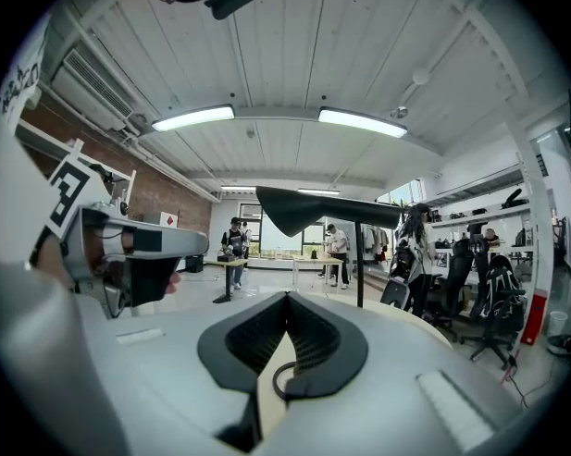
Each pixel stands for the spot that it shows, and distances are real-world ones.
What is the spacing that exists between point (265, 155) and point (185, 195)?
2.392 m

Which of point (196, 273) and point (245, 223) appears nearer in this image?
point (196, 273)

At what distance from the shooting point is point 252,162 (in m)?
2.578

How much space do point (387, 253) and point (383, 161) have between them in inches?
125.62

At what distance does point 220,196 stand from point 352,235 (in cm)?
430.3

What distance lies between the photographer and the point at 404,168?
2143 mm

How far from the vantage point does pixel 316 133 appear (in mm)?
1723

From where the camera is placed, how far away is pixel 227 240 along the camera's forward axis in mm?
2263

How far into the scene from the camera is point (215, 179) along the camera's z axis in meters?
3.053

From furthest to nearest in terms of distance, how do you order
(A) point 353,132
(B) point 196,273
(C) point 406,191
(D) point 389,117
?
(C) point 406,191 → (B) point 196,273 → (A) point 353,132 → (D) point 389,117

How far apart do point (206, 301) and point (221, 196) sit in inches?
128.89

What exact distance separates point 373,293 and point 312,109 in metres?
3.069

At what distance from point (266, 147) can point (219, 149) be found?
85.1 centimetres

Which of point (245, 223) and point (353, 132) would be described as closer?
point (353, 132)

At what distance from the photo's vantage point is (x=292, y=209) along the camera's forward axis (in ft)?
0.802

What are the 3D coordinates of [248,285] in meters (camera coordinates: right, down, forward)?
(-0.745, 1.153, 2.666)

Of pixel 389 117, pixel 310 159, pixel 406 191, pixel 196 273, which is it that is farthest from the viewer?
pixel 406 191

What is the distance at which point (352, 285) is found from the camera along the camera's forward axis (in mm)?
2787

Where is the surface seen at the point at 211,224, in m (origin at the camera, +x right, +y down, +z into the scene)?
(-2.379, -0.114, 4.220)

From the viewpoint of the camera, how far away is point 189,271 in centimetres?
314.6

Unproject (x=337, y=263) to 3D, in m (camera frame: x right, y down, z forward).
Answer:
(0.890, 0.609, 2.293)

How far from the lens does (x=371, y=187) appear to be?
2.875 meters

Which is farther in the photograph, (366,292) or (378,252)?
(378,252)
